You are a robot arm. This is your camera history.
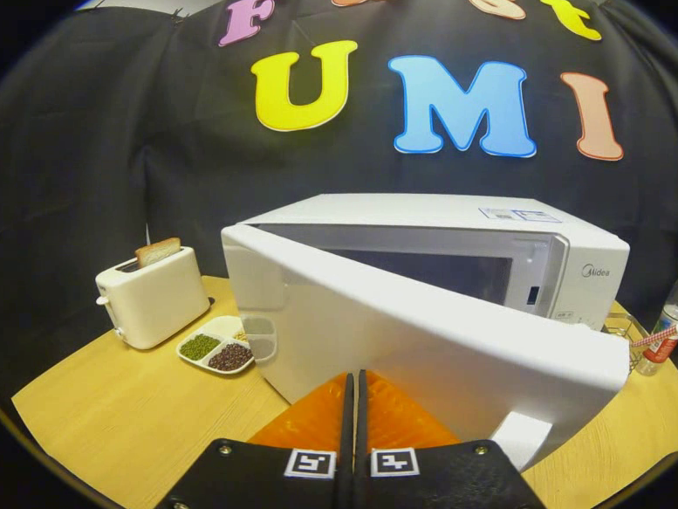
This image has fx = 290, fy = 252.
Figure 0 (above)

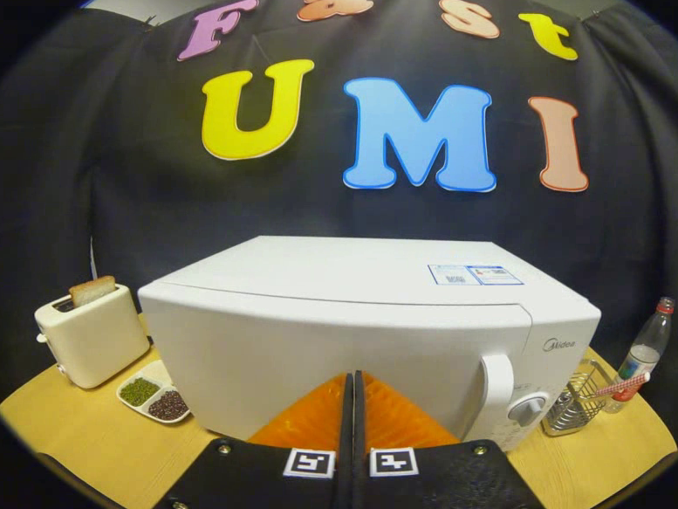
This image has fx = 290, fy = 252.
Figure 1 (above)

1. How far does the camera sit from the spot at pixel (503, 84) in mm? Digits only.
479
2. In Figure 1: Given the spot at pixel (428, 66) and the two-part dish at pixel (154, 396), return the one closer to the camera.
two-part dish at pixel (154, 396)
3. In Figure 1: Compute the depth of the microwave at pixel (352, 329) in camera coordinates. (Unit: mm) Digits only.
160
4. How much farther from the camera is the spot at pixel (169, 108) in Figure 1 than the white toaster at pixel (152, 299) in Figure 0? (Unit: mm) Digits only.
188
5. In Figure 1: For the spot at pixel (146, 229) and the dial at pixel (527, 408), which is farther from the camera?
spot at pixel (146, 229)
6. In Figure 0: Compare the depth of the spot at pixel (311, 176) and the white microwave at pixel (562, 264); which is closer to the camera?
white microwave at pixel (562, 264)
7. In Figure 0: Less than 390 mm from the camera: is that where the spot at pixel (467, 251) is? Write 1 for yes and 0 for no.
1
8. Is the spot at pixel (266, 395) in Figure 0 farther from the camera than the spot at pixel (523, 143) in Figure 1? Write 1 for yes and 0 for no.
0
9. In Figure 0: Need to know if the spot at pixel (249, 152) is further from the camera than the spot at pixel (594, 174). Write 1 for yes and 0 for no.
1
